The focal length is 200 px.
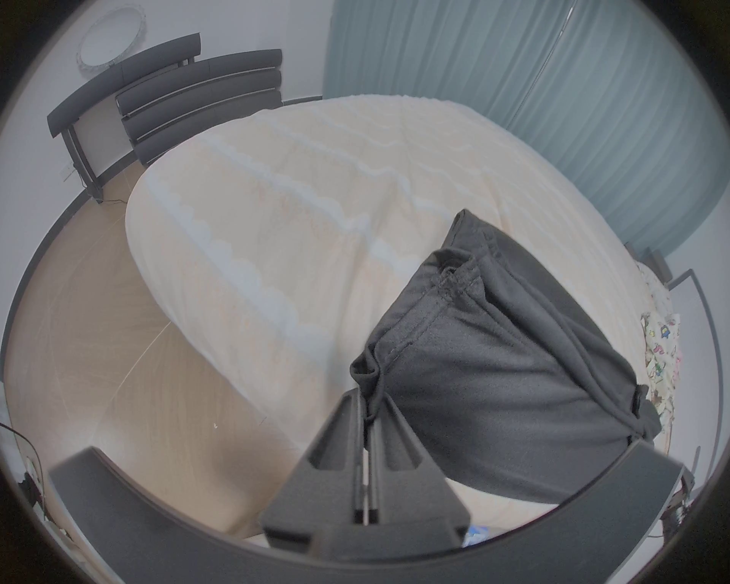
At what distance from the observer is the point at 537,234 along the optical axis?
0.673ft

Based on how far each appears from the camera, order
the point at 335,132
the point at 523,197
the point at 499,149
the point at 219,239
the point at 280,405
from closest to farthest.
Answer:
the point at 280,405, the point at 219,239, the point at 335,132, the point at 523,197, the point at 499,149

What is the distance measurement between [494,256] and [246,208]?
0.183 metres

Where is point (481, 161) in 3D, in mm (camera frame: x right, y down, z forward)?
(206, -230, 277)

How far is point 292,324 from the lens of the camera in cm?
9.7

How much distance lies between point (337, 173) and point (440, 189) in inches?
4.25

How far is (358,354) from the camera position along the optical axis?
0.098m

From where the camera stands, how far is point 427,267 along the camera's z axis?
11.8cm

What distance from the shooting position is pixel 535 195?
0.274 metres

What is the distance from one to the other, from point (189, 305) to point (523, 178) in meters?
0.540

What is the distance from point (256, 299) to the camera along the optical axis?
0.098 meters

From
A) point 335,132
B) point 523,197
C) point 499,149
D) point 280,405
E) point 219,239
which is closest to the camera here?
point 280,405

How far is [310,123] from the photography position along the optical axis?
0.210m

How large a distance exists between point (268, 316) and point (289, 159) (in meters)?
0.156

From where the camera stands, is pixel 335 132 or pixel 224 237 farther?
pixel 335 132

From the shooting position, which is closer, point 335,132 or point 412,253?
point 412,253

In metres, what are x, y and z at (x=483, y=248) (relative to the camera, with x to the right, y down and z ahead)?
(0.083, -0.030, 0.124)

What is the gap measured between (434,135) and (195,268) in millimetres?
408

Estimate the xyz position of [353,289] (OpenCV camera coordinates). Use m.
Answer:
(-0.006, -0.001, 0.111)

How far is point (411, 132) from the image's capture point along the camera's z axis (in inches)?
10.78

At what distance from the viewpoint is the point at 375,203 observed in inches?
5.96

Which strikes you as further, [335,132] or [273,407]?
[335,132]

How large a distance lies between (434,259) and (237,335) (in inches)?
4.81
